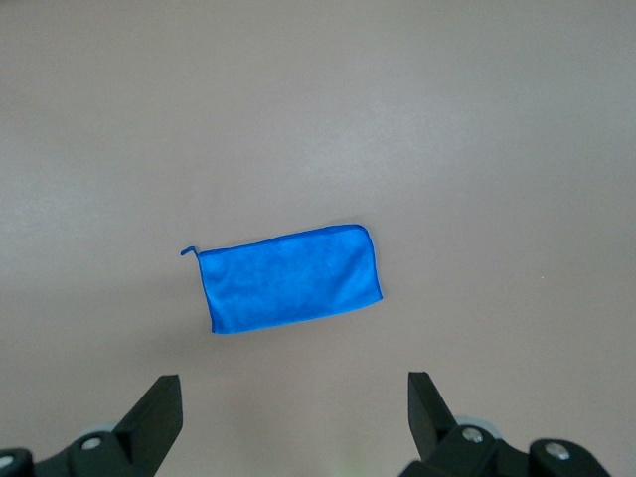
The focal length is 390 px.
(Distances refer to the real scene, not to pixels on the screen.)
- Determine the distance from pixel column 617, row 300 to pixel column 494, row 115. Answer in a sentence.
- Pixel column 617, row 300 and pixel column 494, row 115 sit about 15.4 inches from each other.
- What's the camera depth reading for the towel located at column 290, row 278? Answer in a sentence.
- The depth of the towel located at column 290, row 278 is 25.9 inches.
- Pixel column 124, row 286 from the towel located at column 290, row 278, distance? Answer in a sentence.
- Pixel column 124, row 286 and the towel located at column 290, row 278 are 11.3 inches apart.
- What distance is pixel column 494, row 115 from the camera at? Tell me briefly.
- The depth of pixel column 494, row 115 is 24.8 inches.
- Tell me the distance from the viewpoint to pixel column 124, row 286. Tell me briefly.
- Pixel column 124, row 286 is at a depth of 26.0 inches.
- Can you tell how far pixel column 136, row 348 is from the camera? Answer in a sentence.
- From where the picture was taken, pixel column 136, row 348 is about 26.5 inches away.
